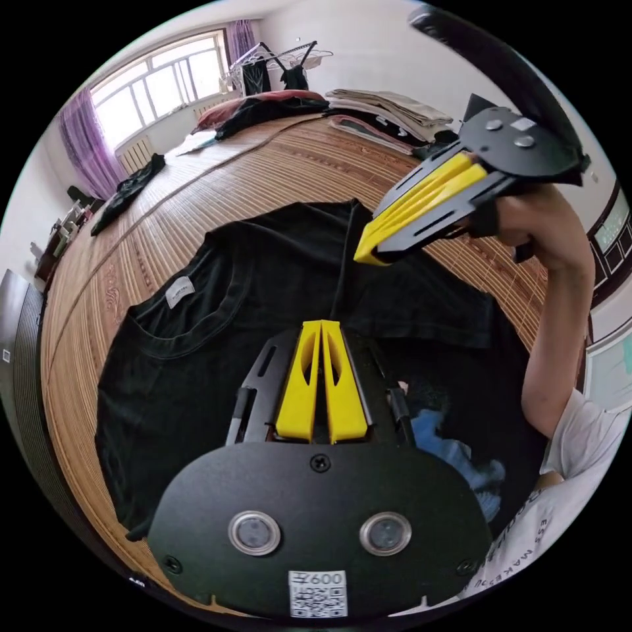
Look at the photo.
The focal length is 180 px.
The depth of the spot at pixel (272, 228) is 29.6 centimetres.
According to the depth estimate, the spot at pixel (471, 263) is 28.6 centimetres from the camera.
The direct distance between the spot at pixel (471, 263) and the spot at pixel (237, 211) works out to 49.4 centimetres.
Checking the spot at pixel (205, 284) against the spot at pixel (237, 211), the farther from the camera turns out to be the spot at pixel (237, 211).
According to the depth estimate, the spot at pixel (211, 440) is 19.5 centimetres from the camera.
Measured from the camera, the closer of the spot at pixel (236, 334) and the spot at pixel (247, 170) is the spot at pixel (236, 334).
